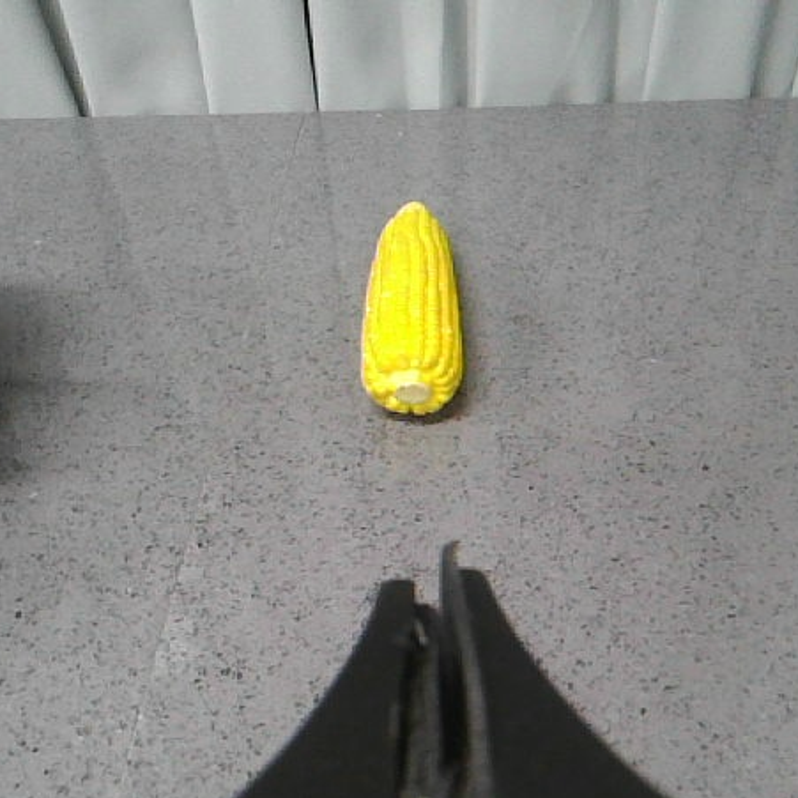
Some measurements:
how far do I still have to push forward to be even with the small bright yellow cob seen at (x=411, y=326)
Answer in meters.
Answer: 0.321 m
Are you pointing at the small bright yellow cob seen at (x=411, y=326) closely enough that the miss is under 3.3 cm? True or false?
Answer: false
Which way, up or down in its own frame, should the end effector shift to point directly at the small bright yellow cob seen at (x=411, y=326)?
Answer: down
